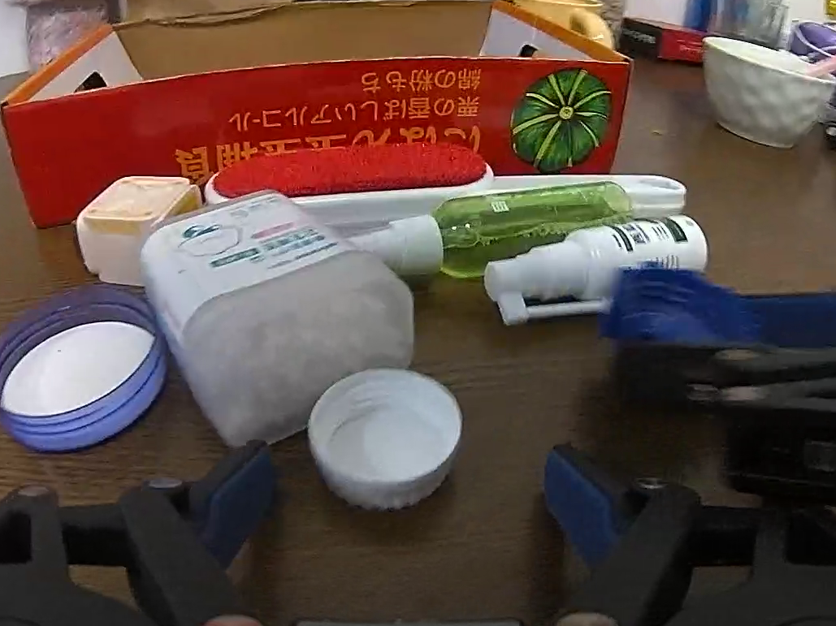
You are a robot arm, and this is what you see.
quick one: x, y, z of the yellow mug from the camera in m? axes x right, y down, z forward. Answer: (0.134, -0.248, 0.458)
